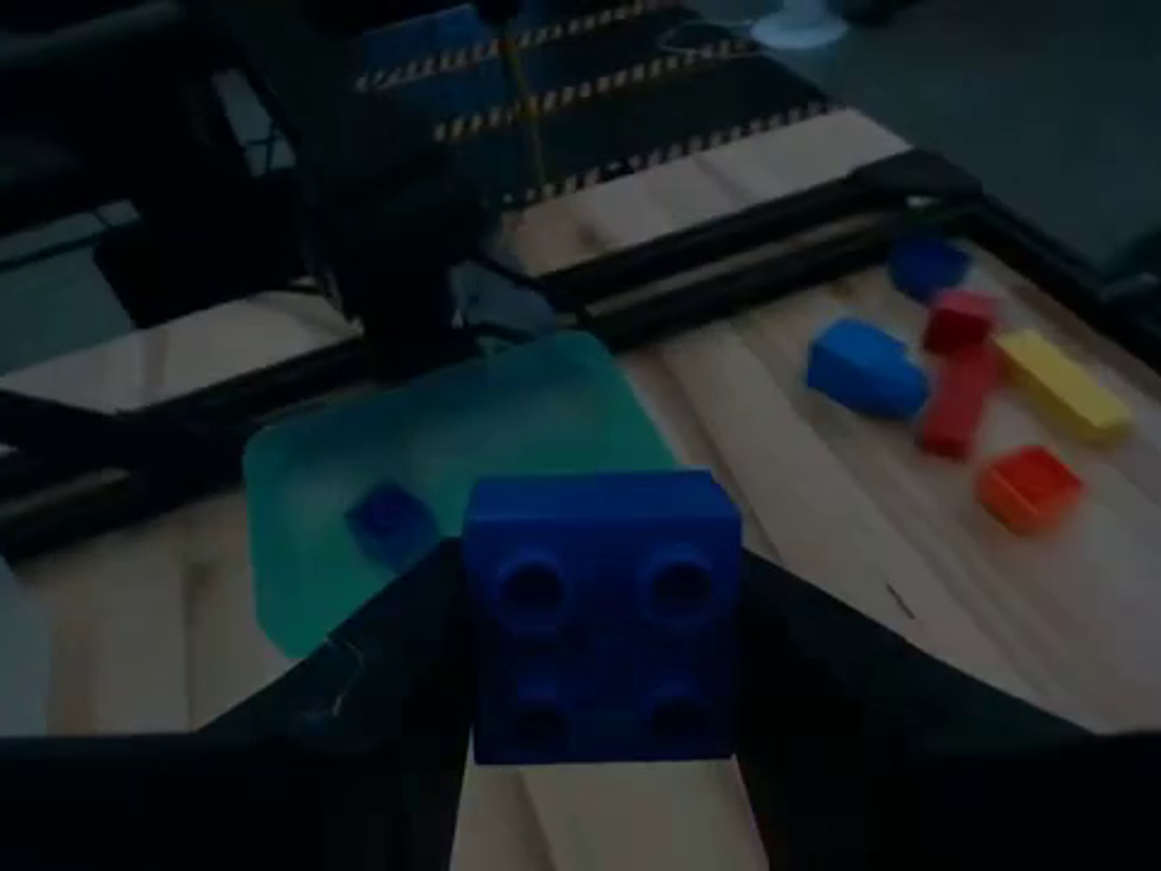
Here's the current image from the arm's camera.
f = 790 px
Of the yellow block at (x=1075, y=400) and the small blue block at (x=930, y=264), the one in front from the camera's view is the yellow block.
Width-wise, the small blue block at (x=930, y=264) comes in at 44 mm.
Going straight from the small blue block at (x=930, y=264) to the yellow block at (x=1075, y=400) covers 121 mm.
